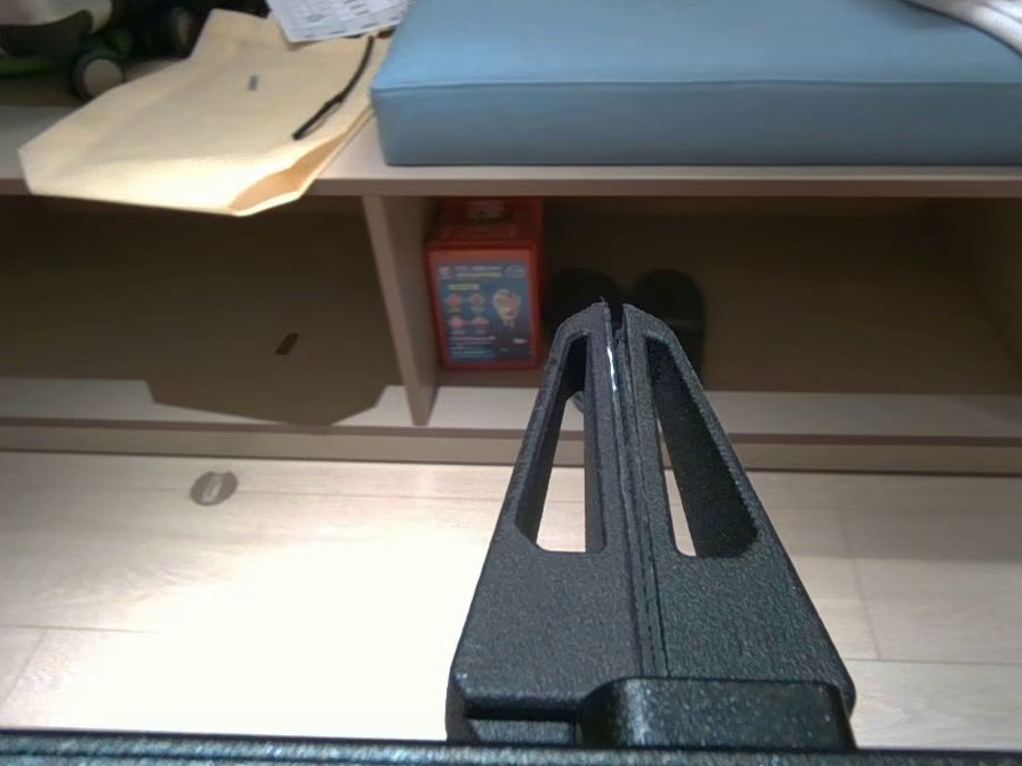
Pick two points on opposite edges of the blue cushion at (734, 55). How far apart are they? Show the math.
Physical size ≈ 57.3 cm
Edges: (388, 55), (1020, 55)
Size in the image = 1020 − 388 = 632 px
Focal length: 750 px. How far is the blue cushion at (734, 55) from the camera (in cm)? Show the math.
Depth = focal length × physical size / size in the image = 750 × 57.3 / 632 = 68.0 cm
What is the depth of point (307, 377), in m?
1.018
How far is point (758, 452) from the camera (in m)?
0.945
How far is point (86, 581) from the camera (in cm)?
87.9
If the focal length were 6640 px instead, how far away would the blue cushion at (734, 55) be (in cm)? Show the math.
Depth = focal length × physical size / size in the image = 6640 × 57.3 / 632 = 602.0 cm
